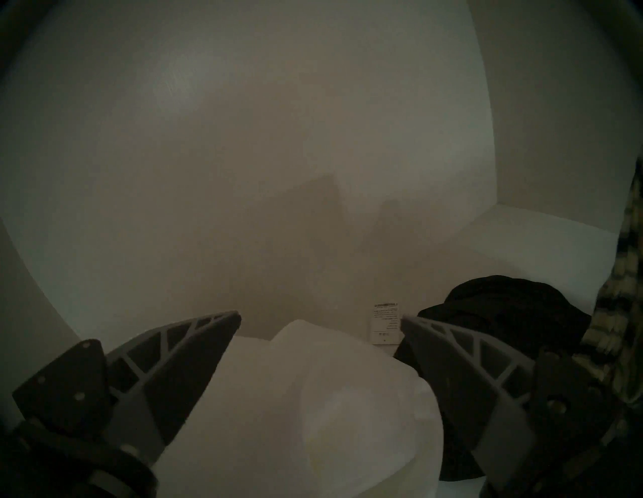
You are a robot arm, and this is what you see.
From this vantage point, how far off is the point at (416, 104) (cm)? Tell me briefly.
Answer: 44.1 cm.
Calculate the distance from the point at (232, 49) to the point at (355, 125). I need it in cm. Tell me briefly.
Answer: About 21.8 cm, straight-line.
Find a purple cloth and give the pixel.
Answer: I can't tell, because I don't see any purple cloth.
